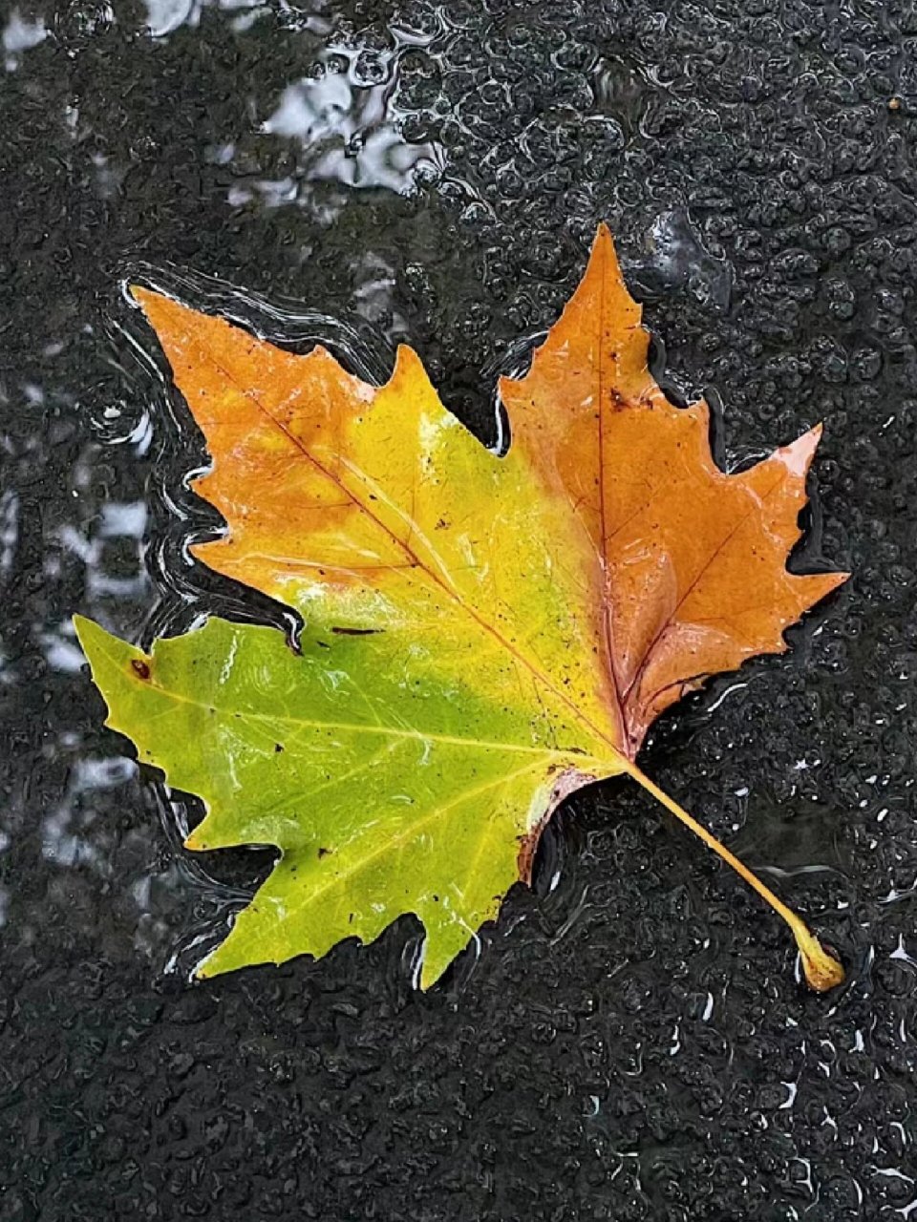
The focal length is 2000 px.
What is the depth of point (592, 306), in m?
0.442
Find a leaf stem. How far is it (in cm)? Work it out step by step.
Pixel: (806, 939)
Endpoints: (628, 762), (841, 981)
Size in the image = √((841 − 628)² + (981 − 762)²) = 305 px
Real size ≈ 7.0 cm
Depth = focal length × real size ÷ size in the image = 2000 × 7.0 ÷ 305 = 45.9 cm
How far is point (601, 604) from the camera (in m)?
0.448
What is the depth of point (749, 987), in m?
0.465
